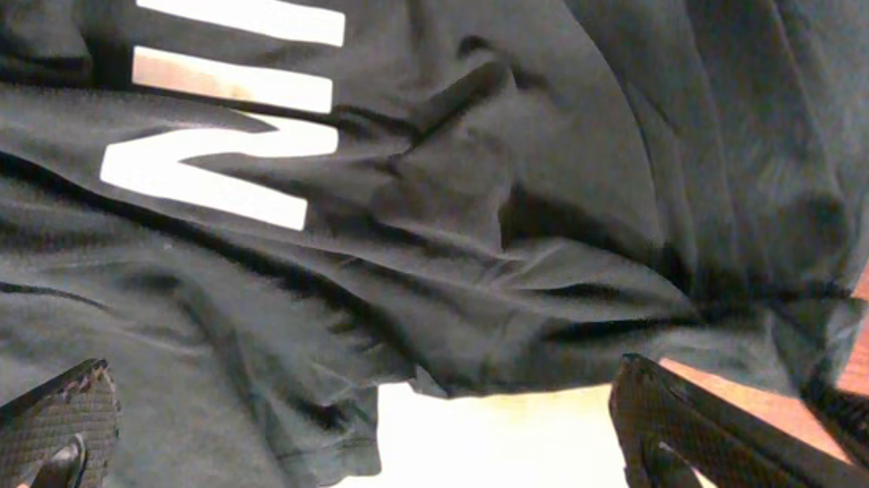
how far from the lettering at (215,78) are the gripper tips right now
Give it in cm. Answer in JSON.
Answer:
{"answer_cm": 16.2}
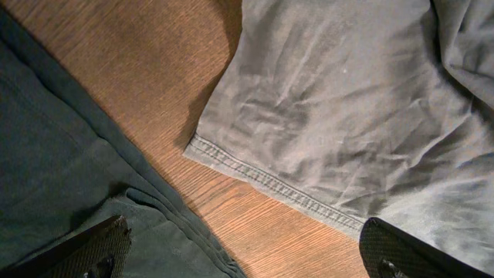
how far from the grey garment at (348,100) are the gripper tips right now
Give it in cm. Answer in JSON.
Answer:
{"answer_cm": 10.8}
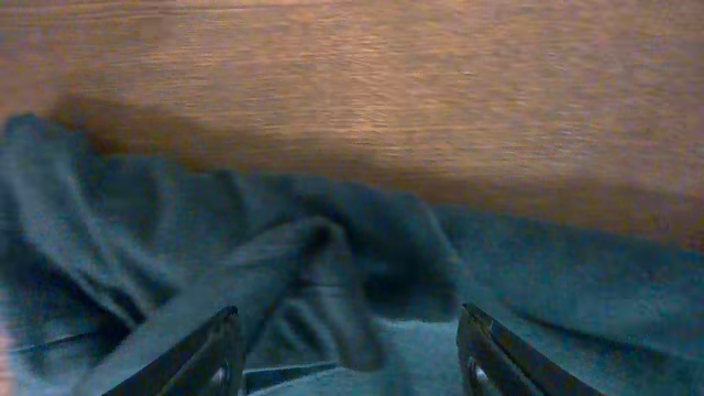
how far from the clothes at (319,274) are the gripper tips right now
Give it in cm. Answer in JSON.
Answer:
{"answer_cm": 2.3}
